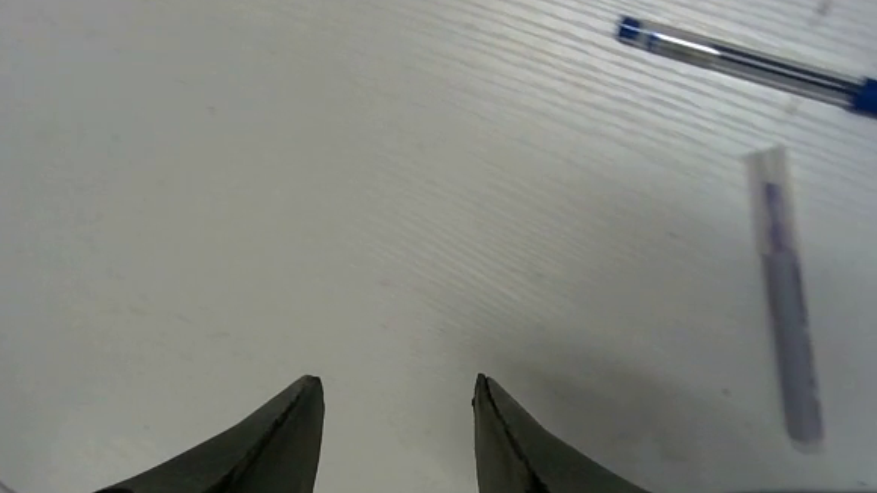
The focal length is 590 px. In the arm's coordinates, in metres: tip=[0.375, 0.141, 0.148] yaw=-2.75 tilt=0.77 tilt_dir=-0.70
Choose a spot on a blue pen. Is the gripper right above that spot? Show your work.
Blue pen: pixel (867, 96)
Spot straight below the gripper: (526, 304)
Error right in the picture ≈ 0.115 m
Error up in the picture ≈ 0.082 m
Picture right, in the arm's axes = (cos(yaw), sin(yaw)) = (cos(-2.75), sin(-2.75)) = (-0.924, -0.382)
Picture up, in the arm's axes = (-sin(yaw), cos(yaw)) = (0.382, -0.924)
Move = error right × picture right + error up × picture up = 0.115 × (-0.924, -0.382) + 0.082 × (0.382, -0.924) = (-0.075, -0.120) m
New position = tip + move = (0.375, 0.141) + (-0.075, -0.120) = (0.300, 0.021) m
Distance to move = √((-0.075)² + (-0.120)²) = 0.142 m
Lined up (within 0.02 m)? 0.142 ≥ 0.02, so no
